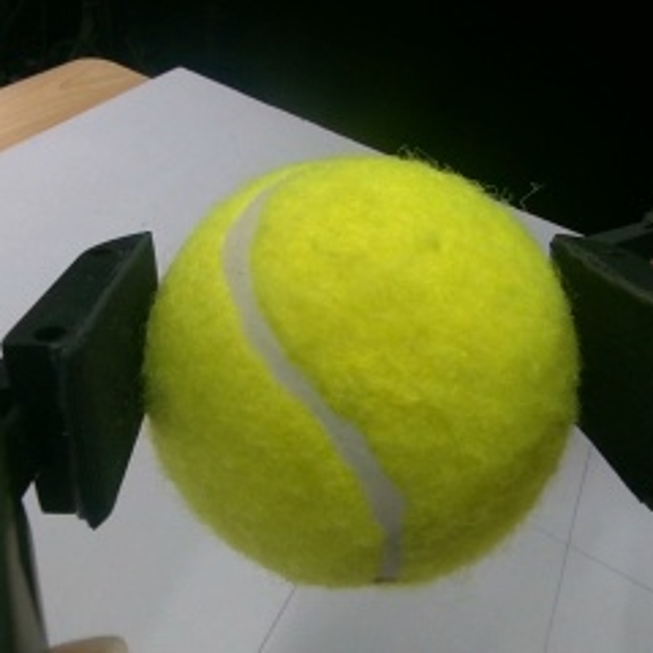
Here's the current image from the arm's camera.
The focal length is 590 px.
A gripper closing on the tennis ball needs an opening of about 64 millimeters.
